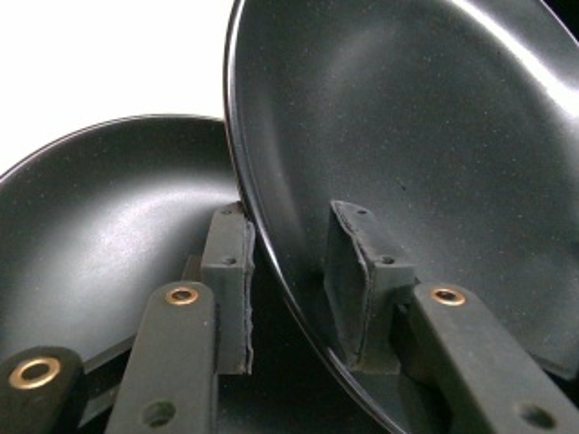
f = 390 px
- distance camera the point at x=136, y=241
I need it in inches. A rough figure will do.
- 7 inches
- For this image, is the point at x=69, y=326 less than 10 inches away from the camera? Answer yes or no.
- Yes
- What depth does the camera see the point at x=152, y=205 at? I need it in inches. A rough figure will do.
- 7 inches
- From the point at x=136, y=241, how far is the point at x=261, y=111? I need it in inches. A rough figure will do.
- 4 inches
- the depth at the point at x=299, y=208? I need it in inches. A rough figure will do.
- 5 inches
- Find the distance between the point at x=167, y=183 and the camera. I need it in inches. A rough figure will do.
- 7 inches
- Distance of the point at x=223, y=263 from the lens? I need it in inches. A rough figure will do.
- 3 inches
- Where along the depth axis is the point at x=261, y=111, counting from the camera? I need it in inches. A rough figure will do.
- 5 inches
